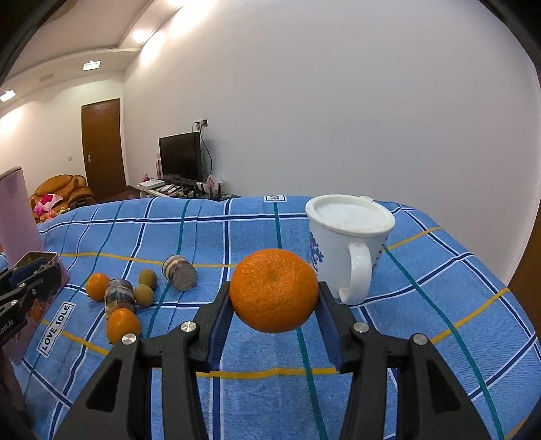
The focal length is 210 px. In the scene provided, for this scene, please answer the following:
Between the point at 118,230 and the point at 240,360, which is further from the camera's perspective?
the point at 118,230

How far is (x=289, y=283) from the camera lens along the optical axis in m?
0.10

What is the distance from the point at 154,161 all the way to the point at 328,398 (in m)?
3.04

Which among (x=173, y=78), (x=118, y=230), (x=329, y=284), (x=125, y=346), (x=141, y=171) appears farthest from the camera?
(x=141, y=171)

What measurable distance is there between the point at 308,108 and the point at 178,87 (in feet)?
5.09

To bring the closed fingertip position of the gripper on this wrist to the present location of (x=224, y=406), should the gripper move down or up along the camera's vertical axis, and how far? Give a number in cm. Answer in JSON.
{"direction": "down", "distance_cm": 9.2}

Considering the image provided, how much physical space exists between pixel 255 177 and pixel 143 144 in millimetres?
2304

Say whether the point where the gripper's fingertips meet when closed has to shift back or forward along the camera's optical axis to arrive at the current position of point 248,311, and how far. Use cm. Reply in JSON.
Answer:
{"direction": "back", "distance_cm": 3.6}

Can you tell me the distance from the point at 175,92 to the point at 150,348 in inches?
96.17

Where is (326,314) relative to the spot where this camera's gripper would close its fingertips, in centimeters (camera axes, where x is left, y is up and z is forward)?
(-2.4, -0.1, -4.0)

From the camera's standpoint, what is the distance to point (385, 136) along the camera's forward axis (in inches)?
33.48

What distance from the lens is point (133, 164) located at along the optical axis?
2967 millimetres

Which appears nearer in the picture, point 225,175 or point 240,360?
point 240,360

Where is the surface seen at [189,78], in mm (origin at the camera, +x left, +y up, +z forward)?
(809, 1497, 1477)

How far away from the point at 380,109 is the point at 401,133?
16.2 cm

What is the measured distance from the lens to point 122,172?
3.34 meters

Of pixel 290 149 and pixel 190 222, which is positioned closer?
pixel 190 222

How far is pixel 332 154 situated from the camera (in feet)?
3.50

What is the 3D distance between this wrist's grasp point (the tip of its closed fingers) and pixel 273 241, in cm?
17.2

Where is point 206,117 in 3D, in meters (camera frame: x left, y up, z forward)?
(0.580, 1.001, 1.531)

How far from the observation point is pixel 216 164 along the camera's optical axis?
1648mm

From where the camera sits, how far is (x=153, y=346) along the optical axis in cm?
6.5

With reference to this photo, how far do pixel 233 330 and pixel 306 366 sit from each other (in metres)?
0.07

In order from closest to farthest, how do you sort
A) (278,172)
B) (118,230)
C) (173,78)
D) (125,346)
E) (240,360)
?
(125,346), (240,360), (118,230), (278,172), (173,78)

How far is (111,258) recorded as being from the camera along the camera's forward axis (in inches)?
10.10

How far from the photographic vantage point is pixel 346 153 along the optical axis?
1.01 meters

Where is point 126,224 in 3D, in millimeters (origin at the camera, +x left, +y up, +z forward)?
(262, 15, 304)
